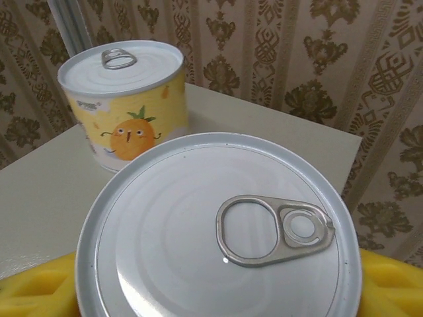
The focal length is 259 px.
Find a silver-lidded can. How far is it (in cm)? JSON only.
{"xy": [217, 231], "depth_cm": 7.2}
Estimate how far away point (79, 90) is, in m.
0.139
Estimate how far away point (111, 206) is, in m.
0.078
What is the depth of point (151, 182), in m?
0.084
